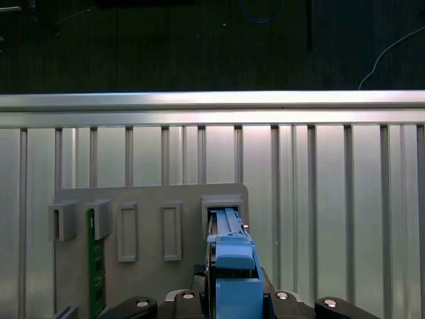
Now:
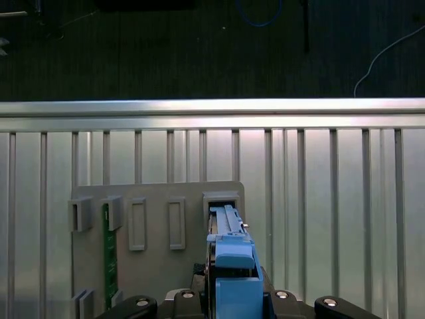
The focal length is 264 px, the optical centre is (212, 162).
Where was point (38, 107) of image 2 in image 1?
[17, 101]
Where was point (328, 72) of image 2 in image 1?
[332, 69]
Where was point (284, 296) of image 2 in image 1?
on the gripper
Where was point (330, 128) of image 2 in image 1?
[344, 124]
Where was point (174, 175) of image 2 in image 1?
[169, 177]
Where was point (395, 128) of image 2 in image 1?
[417, 124]
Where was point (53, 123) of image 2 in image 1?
[34, 118]
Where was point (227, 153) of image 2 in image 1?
[229, 152]
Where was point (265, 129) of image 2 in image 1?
[272, 125]
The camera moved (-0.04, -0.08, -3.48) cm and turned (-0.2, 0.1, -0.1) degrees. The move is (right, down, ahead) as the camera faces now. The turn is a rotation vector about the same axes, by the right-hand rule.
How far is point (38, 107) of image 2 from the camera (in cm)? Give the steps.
In image 1: (17, 101)
Lens distortion: small
Corrected for the turn = (17, 101) rotated by (0.2, -0.1, 0.1) degrees = (16, 100)
Disparity in x = 16 − 38 = -22 px
Pixels from centre = 16 − 212 = -196 px
Depth = (focal length × move right − pixels from centre × move ahead) / disparity = (264 × (-0.04) − (-196) × (-3.48)) / (-22) = (-10.56 − 682.08) / (-22) = -692.64 / (-22) = 31.5 cm
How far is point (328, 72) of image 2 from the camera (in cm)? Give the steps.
In image 1: (332, 69)
Lens distortion: small
Corrected for the turn = (332, 69) rotated by (0.2, -0.1, 0.1) degrees = (332, 68)
Disparity in x = 332 − 328 = 4 px, too small to triangulate
Depth ≈ 112.0 cm
